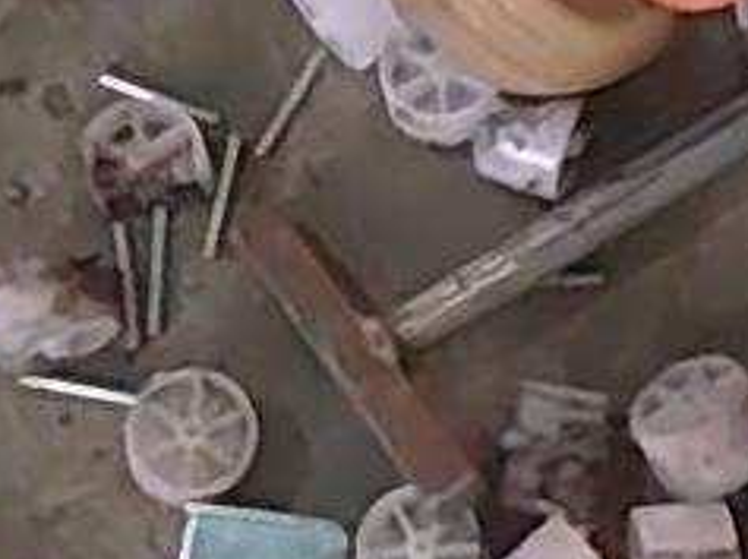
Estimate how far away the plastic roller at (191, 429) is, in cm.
53.0
